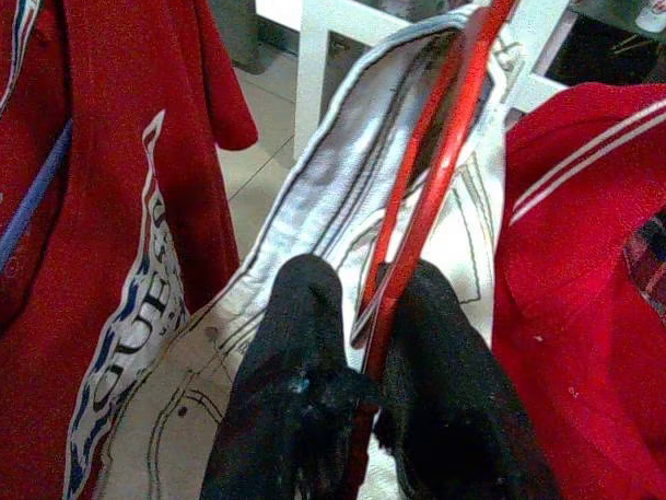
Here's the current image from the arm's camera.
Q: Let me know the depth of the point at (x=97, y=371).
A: 25.3 centimetres
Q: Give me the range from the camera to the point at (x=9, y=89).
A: 17.1 centimetres
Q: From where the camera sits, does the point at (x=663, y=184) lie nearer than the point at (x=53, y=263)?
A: yes
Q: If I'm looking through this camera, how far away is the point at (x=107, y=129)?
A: 23.0 centimetres
